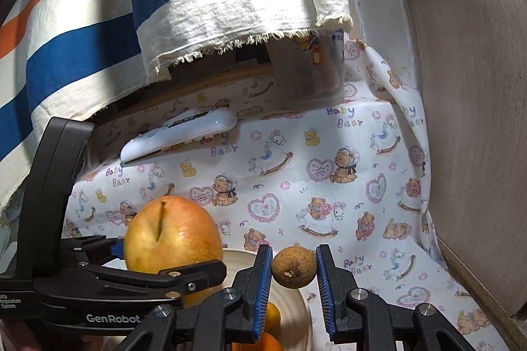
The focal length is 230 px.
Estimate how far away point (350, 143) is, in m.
0.23
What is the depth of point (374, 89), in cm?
26.0
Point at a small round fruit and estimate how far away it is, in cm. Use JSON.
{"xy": [294, 263], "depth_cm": 10.9}
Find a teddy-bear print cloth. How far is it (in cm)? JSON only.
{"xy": [341, 176], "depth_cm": 23.4}
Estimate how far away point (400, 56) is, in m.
0.21
